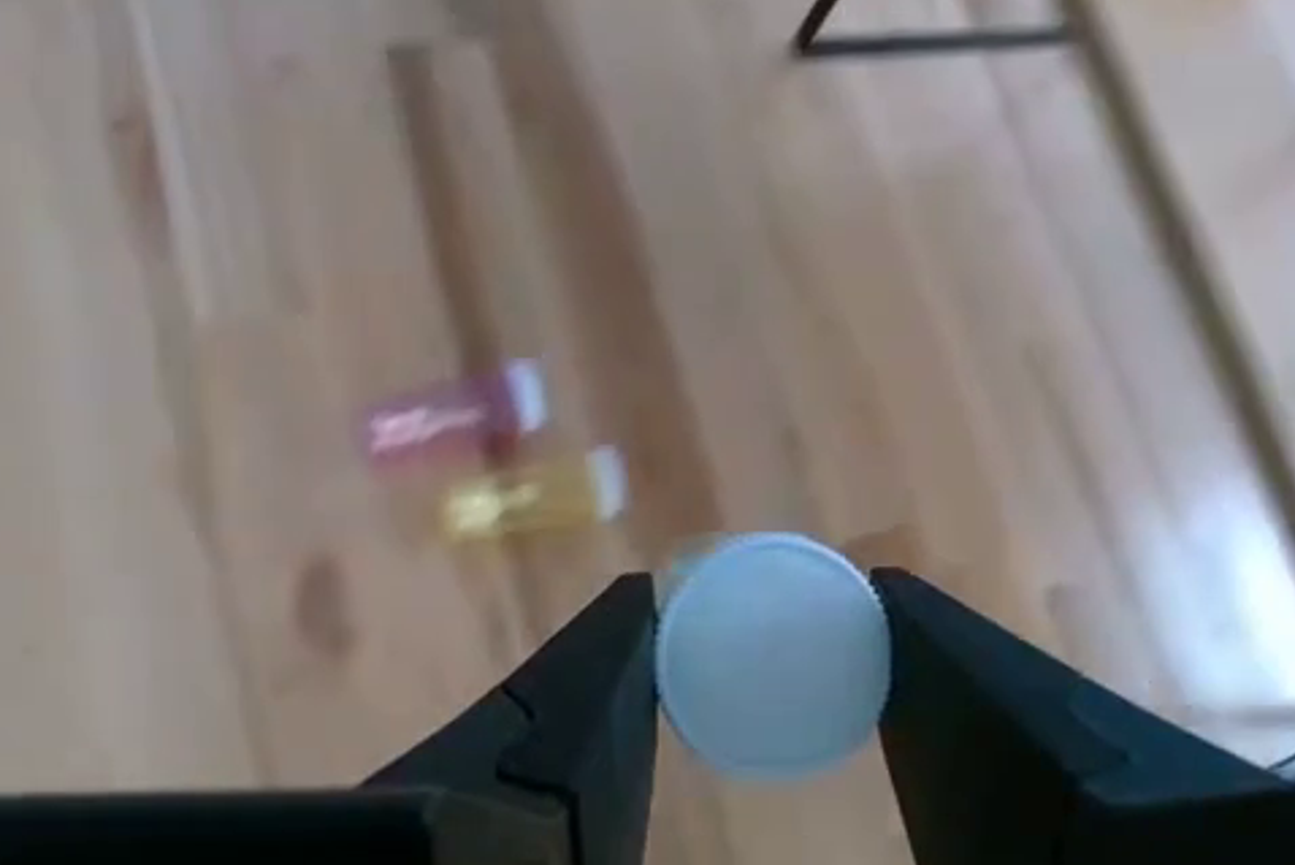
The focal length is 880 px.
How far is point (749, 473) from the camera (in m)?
0.360
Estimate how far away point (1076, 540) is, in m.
0.405
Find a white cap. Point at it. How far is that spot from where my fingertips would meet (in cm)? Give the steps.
Where the fingertips would meet: at (775, 605), depth ≈ 10.9 cm
White cap: at (770, 646), depth ≈ 9.3 cm
Forward = object depth - fingertip depth = 9.3 - 10.9 = -1.6 cm
Right of the fingertips ≈ -0.2 cm
Down from the fingertips ≈ 0.2 cm
Total distance = √(forward² + right² + down²) = √((-1.6)² + (-0.2)² + 0.2²) = 1.6 cm
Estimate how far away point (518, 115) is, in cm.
37.1
